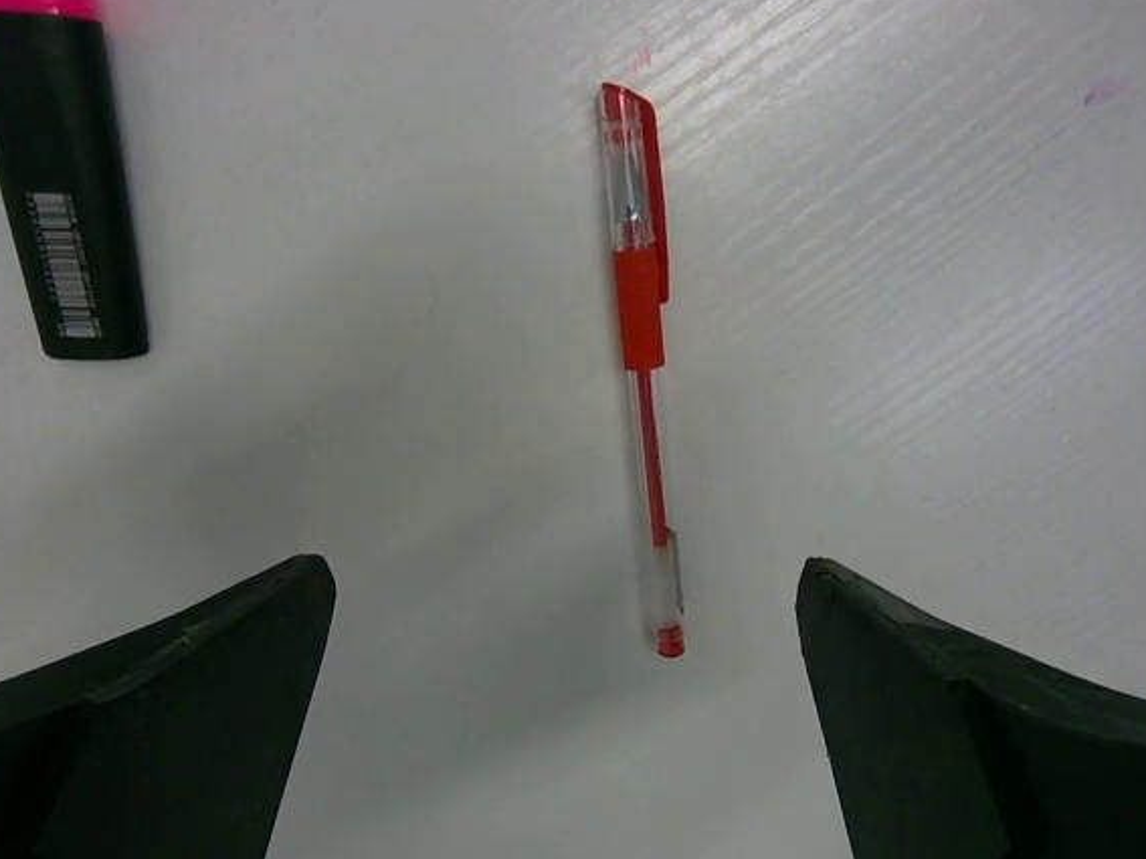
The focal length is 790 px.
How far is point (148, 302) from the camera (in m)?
0.193
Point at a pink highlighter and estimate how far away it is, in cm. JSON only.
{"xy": [35, 41], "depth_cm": 16.1}
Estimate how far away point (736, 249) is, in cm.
19.5
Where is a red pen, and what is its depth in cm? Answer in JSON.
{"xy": [629, 120], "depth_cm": 17.9}
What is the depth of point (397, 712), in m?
0.234
